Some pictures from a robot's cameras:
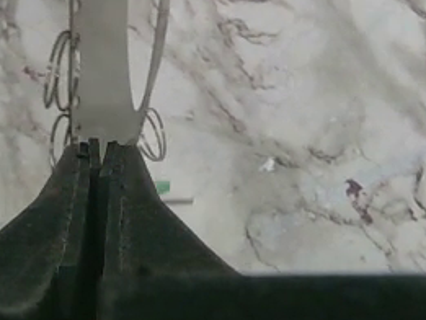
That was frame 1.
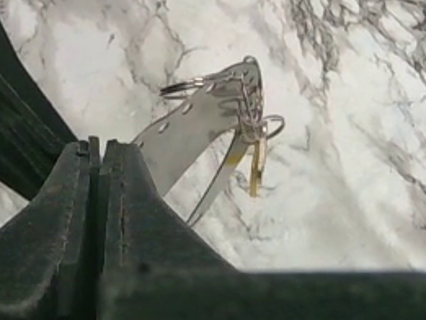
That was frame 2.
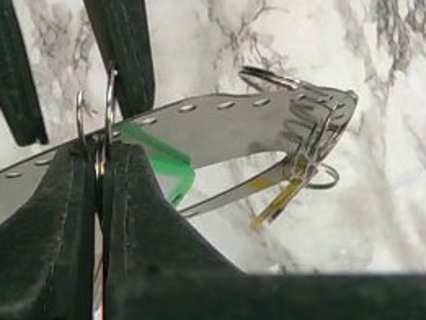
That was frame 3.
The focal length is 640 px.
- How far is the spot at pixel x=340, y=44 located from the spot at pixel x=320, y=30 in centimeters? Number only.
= 1.7
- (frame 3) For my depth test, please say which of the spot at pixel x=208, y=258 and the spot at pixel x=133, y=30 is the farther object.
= spot at pixel x=133, y=30
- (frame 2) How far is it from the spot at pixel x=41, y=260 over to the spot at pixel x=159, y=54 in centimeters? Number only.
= 38.9
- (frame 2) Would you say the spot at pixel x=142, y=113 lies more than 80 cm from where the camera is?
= nope
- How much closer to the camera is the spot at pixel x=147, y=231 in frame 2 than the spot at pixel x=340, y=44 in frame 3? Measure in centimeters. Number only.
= 36.7
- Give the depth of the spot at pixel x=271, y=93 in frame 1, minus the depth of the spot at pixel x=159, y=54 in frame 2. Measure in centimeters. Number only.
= -8.6
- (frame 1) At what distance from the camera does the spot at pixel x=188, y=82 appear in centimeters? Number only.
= 37.7
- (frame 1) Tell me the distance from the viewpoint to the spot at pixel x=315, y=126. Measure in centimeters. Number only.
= 36.7
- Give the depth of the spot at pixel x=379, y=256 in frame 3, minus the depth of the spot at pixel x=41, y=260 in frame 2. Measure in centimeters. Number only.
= 32.7
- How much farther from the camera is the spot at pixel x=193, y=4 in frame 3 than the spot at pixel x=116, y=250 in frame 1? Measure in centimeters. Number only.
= 37.2
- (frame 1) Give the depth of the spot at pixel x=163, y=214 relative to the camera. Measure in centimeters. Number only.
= 9.8
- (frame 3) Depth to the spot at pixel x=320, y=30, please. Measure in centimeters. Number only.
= 46.2
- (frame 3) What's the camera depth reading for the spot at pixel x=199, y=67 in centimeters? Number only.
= 43.7
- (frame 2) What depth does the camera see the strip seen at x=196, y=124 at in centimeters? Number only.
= 20.0
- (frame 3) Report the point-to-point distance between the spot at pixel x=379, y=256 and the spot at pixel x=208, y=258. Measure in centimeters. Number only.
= 34.2
